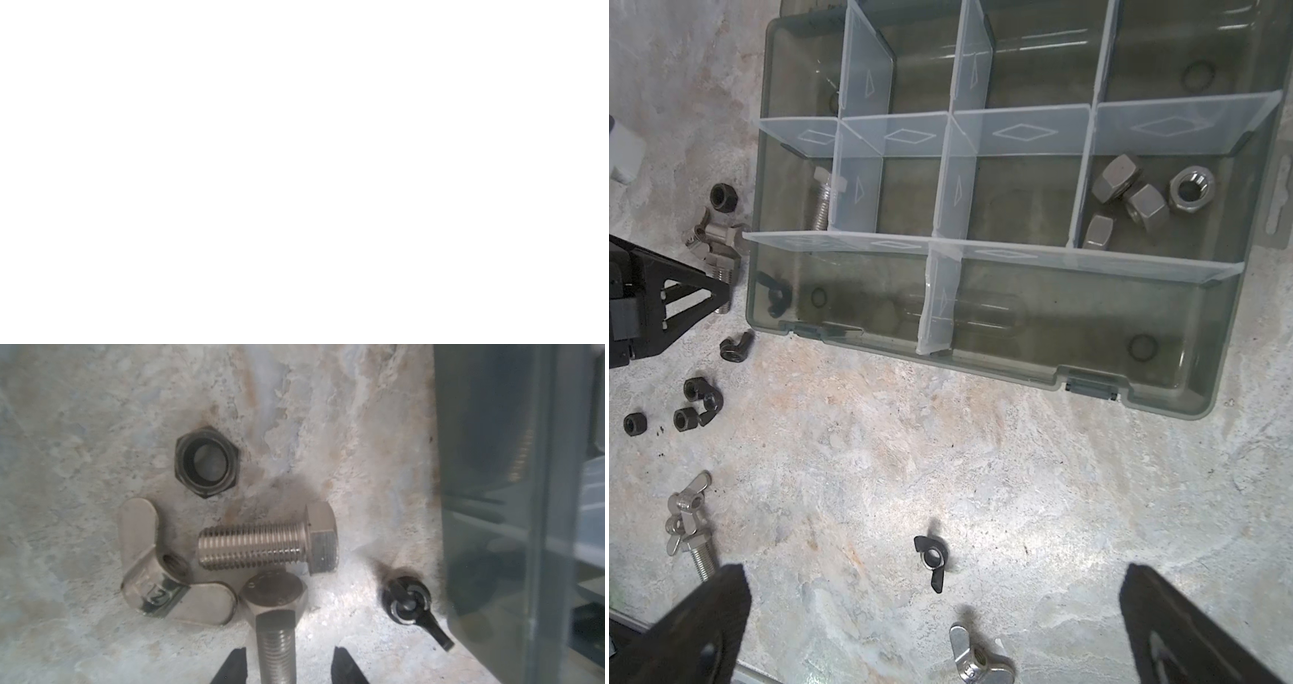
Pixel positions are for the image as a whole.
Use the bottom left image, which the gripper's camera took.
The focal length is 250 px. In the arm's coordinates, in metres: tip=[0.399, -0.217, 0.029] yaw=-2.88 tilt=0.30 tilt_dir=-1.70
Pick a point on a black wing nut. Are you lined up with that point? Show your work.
Black wing nut: at (410, 605)
Spot straight below the gripper: (288, 660)
Offset right in the picture ≈ 0.056 m
Offset up in the picture ≈ 0.010 m
Picture right, in the arm's axes = (cos(yaw), sin(yaw)) = (cos(-2.88), sin(-2.88)) = (-0.966, -0.259)
Picture up, in the arm's axes = (-sin(yaw), cos(yaw)) = (0.259, -0.966)
Move = offset right × picture right + offset up × picture up = 0.056 × (-0.966, -0.259) + 0.010 × (0.259, -0.966) = (-0.052, -0.024) m
Target = tip + move = (0.399, -0.217) + (-0.052, -0.024) = (0.347, -0.241) m
Length of the move = √((-0.052)² + (-0.024)²) = 0.057 m
Lined up (within 0.02 m)? 0.057 ≥ 0.02, so no
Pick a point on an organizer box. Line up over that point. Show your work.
Organizer box: at (493, 474)
Spot straight below the gripper: (288, 660)
Offset right in the picture ≈ 0.062 m
Offset up in the picture ≈ 0.065 m
Picture right, in the arm's axes = (cos(yaw), sin(yaw)) = (cos(-2.88), sin(-2.88)) = (-0.966, -0.259)
Picture up, in the arm's axes = (-sin(yaw), cos(yaw)) = (0.259, -0.966)
Move = offset right × picture right + offset up × picture up = 0.062 × (-0.966, -0.259) + 0.065 × (0.259, -0.966) = (-0.043, -0.079) m
Target = tip + move = (0.399, -0.217) + (-0.043, -0.079) = (0.356, -0.296) m
Length of the move = √((-0.043)² + (-0.079)²) = 0.090 m
Lined up before moving (within 0.02 m)? 0.090 ≥ 0.02, so no
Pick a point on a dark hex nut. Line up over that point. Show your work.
Dark hex nut: at (206, 462)
Spot straight below the gripper: (288, 660)
Offset right in the picture ≈ -0.029 m
Offset up in the picture ≈ 0.069 m
Picture right, in the arm's axes = (cos(yaw), sin(yaw)) = (cos(-2.88), sin(-2.88)) = (-0.966, -0.259)
Picture up, in the arm's axes = (-sin(yaw), cos(yaw)) = (0.259, -0.966)
Move = offset right × picture right + offset up × picture up = -0.029 × (-0.966, -0.259) + 0.069 × (0.259, -0.966) = (0.046, -0.059) m
Target = tip + move = (0.399, -0.217) + (0.046, -0.059) = (0.445, -0.276) m
Length of the move = √(0.046² + (-0.059)²) = 0.075 m
Lined up before moving (within 0.02 m)? 0.075 ≥ 0.02, so no
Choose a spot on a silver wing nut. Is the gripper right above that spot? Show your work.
Silver wing nut: at (165, 578)
Spot straight below the gripper: (288, 660)
Offset right in the picture ≈ -0.042 m
Offset up in the picture ≈ 0.032 m
Picture right, in the arm's axes = (cos(yaw), sin(yaw)) = (cos(-2.88), sin(-2.88)) = (-0.966, -0.259)
Picture up, in the arm's axes = (-sin(yaw), cos(yaw)) = (0.259, -0.966)
Move = offset right × picture right + offset up × picture up = -0.042 × (-0.966, -0.259) + 0.032 × (0.259, -0.966) = (0.049, -0.020) m
Target = tip + move = (0.399, -0.217) + (0.049, -0.020) = (0.448, -0.237) m
Length of the move = √(0.049² + (-0.020)²) = 0.053 m
Lined up (within 0.02 m)? 0.053 ≥ 0.02, so no
